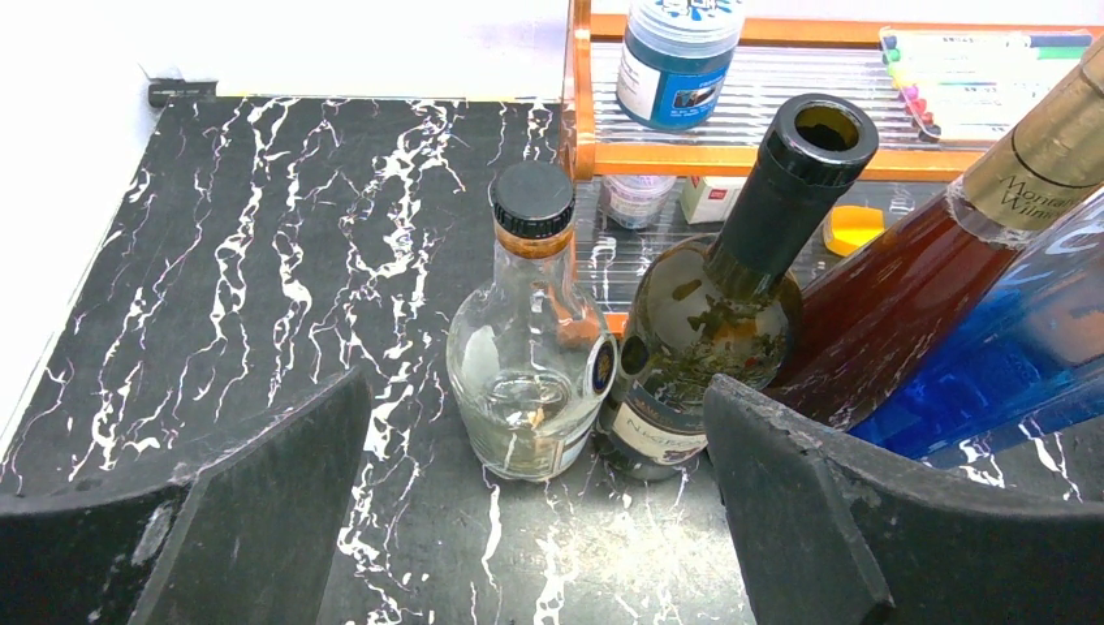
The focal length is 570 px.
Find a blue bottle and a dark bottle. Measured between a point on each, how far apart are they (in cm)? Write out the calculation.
Blue bottle: pixel (1005, 384), depth: about 24.4 cm
Dark bottle: pixel (715, 313), depth: about 22.7 cm
Difference across the image: about 13.8 cm
Depth difference = 24.4 - 22.7 = 1.7 cm
Distance = sqrt(difference across the image^2 + depth difference^2) = sqrt(13.8^2 + 1.7^2) = 13.9 cm
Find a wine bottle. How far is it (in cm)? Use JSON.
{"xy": [891, 300], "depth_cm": 22.9}
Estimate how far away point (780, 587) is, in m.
0.102
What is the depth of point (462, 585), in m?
0.360
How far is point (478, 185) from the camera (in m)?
0.521
